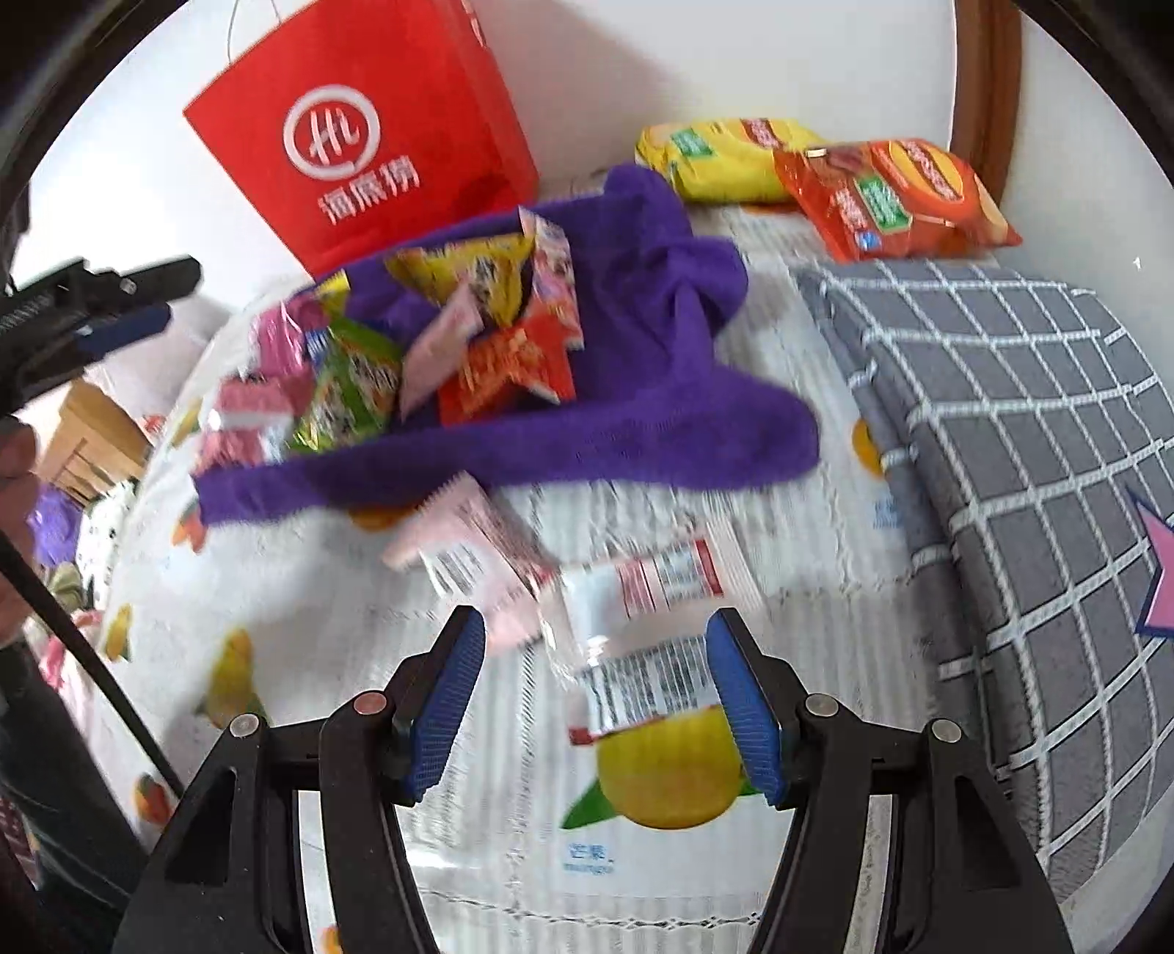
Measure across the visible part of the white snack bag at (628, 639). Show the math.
Physical span ≈ 8.0 cm
Endpoints: (551, 663), (762, 598)
Apparent span = √((762 - 551)² + (663 - 598)²) = 221 px
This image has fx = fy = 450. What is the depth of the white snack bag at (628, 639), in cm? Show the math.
Distance = focal length × physical span / apparent span = 450 × 8.0 / 221 = 16.3 cm
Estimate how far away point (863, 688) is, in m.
0.128
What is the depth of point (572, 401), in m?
0.206
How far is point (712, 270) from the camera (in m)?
0.189
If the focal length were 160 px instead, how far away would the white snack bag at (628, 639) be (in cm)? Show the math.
Distance = focal length × physical span / apparent span = 160 × 8.0 / 221 = 5.8 cm
